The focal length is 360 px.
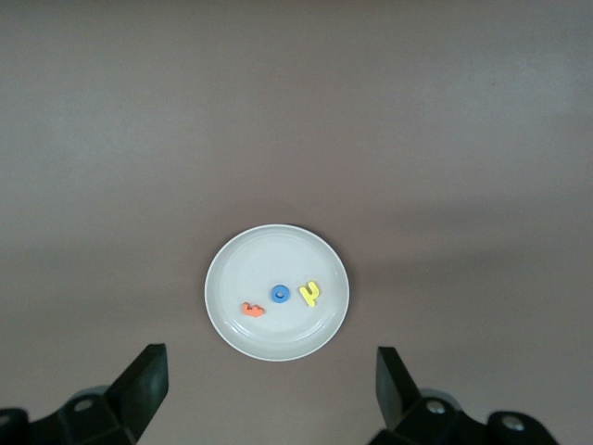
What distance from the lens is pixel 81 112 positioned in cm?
46.8

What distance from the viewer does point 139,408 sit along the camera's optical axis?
12.3 centimetres

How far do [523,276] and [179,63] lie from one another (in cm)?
56.1

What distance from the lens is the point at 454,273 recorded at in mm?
514

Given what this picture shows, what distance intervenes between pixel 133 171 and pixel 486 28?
49.9 centimetres

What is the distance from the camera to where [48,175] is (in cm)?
48.2

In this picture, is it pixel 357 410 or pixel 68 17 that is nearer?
pixel 68 17

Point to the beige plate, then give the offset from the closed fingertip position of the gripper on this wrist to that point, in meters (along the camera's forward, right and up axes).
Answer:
[269,255], offset (0.338, -0.031, 0.016)

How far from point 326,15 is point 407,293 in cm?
39.1

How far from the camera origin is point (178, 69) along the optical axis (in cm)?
46.0

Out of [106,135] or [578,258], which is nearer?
[106,135]

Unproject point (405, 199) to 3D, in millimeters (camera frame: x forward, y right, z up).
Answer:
(494, 147, 33)

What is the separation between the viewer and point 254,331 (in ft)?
1.71

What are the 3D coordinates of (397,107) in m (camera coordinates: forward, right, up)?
(0.472, 0.131, 0.154)

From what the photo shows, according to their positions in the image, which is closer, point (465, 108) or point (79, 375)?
point (465, 108)

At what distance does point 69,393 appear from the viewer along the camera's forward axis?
542mm

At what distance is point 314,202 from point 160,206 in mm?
211

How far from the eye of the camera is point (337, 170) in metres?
0.49
